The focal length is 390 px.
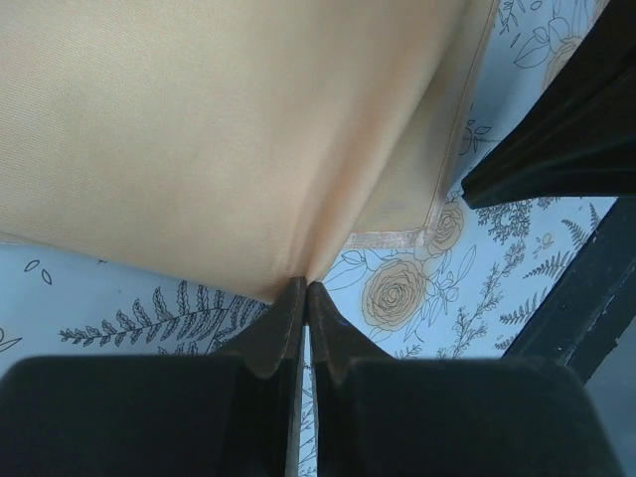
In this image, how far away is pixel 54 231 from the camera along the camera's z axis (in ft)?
0.395

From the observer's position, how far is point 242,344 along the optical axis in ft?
0.278

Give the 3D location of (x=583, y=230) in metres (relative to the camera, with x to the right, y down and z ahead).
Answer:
(0.181, -0.008, 0.254)

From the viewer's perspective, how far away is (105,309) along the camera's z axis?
133 mm

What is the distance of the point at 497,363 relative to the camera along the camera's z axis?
34mm

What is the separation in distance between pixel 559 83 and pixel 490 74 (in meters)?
0.059

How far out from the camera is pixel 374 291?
186 mm

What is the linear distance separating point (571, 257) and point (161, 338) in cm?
25.8

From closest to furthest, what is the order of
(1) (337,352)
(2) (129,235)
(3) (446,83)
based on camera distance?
(1) (337,352), (2) (129,235), (3) (446,83)

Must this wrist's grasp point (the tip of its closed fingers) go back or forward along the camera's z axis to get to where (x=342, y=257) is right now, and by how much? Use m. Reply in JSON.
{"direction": "forward", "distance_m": 0.022}

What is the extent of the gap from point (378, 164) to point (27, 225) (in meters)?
0.120

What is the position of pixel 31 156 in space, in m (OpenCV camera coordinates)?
(-0.082, -0.025, 0.114)

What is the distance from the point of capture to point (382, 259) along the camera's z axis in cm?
18.2

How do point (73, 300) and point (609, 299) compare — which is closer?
point (73, 300)

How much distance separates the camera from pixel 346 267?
0.571 feet

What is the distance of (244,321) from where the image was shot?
159mm

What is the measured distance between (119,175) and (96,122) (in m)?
0.017

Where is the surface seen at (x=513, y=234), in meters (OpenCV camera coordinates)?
(0.116, -0.005, 0.222)

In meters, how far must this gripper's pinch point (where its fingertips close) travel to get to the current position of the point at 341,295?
0.033

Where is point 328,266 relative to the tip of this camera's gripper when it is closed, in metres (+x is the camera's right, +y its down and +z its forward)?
(0.009, -0.008, 0.006)

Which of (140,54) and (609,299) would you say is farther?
(609,299)

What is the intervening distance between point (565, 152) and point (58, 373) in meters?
0.146

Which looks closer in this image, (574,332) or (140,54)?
(140,54)

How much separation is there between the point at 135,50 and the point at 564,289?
0.950 ft

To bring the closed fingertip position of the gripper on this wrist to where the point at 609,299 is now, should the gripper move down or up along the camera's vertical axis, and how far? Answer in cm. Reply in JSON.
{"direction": "down", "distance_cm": 2.7}

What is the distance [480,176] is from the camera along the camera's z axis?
0.160 meters

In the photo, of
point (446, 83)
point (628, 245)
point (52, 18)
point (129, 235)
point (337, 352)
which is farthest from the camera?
point (628, 245)
